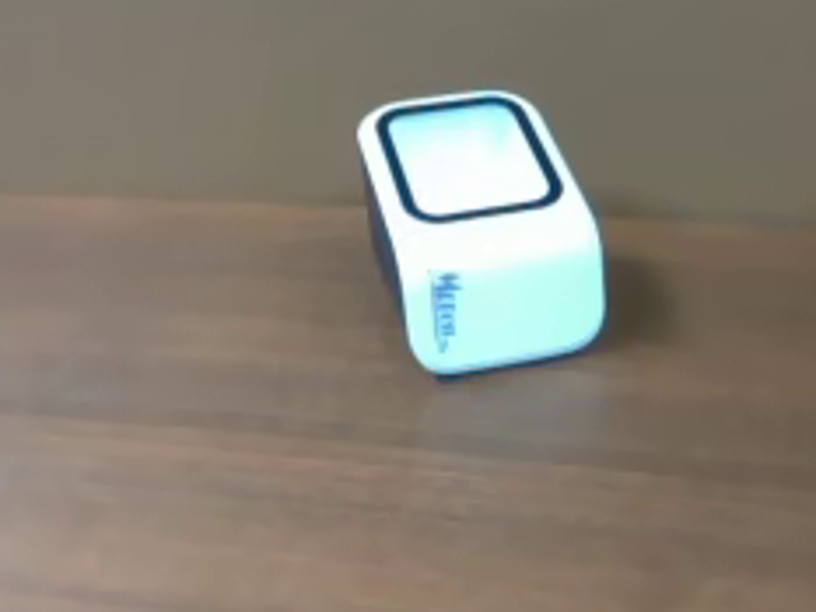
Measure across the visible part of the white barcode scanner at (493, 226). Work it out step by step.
Actual span ≈ 9.3 cm
Endpoints: (377, 247), (588, 210)
Span in the image = √((588 - 377)² + (247 - 210)²) = 214 px
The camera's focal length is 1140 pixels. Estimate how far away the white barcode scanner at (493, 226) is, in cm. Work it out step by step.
Distance from the camera = focal length · actual span / span in the image = 1140 · 9.3 / 214 = 49.5 cm
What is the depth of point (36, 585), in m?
0.385
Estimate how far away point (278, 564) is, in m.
0.389
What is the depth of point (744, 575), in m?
0.374
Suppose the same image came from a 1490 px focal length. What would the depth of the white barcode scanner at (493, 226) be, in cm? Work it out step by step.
Distance from the camera = focal length · actual span / span in the image = 1490 · 9.3 / 214 = 64.8 cm
